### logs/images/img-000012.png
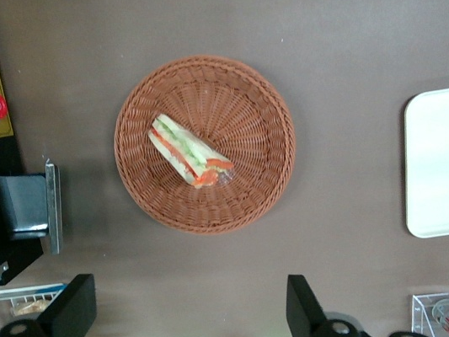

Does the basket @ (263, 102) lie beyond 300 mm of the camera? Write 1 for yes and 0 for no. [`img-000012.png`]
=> 1
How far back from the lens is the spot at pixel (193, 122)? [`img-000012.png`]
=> Approximately 556 mm.
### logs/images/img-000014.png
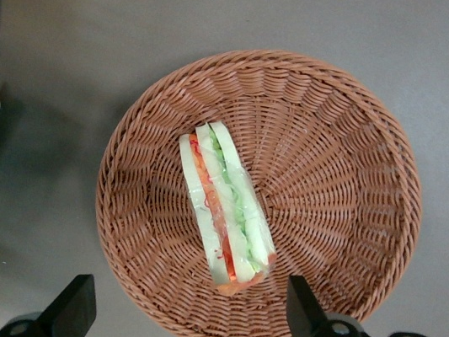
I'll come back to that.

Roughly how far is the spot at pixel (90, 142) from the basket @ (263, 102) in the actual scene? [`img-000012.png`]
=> About 313 mm, straight-line.
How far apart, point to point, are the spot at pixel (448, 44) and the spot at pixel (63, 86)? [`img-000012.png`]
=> Best guess: 642 mm.
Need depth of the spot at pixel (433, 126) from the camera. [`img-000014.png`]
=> It's 325 mm away.
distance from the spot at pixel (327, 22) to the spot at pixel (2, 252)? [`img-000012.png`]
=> Around 634 mm.
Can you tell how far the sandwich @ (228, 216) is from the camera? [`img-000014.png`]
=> Close to 251 mm.
